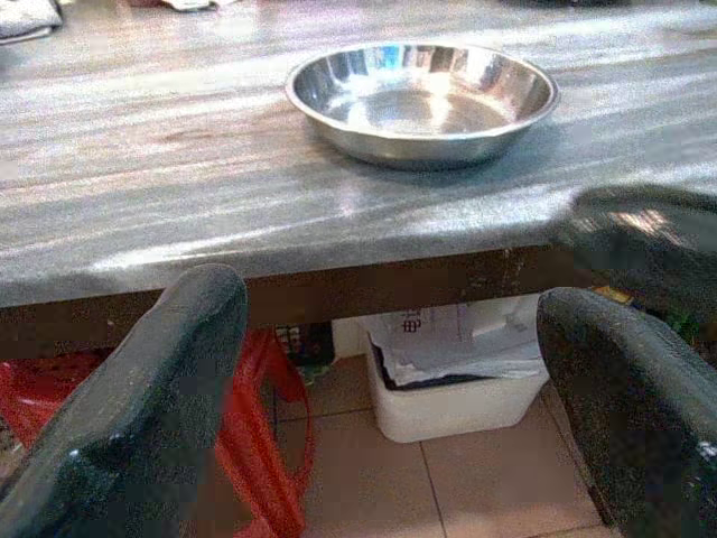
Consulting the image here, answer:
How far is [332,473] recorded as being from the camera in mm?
852

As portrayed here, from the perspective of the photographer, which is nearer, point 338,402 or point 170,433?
point 170,433

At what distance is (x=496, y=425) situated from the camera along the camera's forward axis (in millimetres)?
896

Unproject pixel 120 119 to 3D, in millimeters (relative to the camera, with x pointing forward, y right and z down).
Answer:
(304, -162, -100)

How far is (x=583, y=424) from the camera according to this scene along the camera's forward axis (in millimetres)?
83

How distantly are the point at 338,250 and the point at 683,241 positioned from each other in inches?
5.07

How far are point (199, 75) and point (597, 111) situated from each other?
292 millimetres

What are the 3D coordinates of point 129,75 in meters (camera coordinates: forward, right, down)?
(0.367, -0.188, -0.156)

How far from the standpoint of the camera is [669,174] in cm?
23.3

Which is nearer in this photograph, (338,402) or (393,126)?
(393,126)

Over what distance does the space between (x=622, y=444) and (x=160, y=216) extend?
208mm

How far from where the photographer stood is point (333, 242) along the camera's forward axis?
20.4 centimetres

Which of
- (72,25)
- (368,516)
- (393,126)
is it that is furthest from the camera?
(368,516)

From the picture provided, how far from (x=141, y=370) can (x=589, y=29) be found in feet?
1.648

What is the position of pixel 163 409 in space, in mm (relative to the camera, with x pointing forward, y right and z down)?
(61, -27, 19)

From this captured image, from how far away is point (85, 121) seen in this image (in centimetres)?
30.4

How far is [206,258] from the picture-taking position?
0.199 m

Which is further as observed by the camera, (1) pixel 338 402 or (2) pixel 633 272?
(1) pixel 338 402

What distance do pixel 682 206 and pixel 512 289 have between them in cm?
11.7

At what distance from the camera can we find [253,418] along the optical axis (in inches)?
20.90

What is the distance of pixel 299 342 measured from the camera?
3.233 feet

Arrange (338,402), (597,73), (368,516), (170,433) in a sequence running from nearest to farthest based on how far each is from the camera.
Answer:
1. (170,433)
2. (597,73)
3. (368,516)
4. (338,402)

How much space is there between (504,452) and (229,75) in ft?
2.705
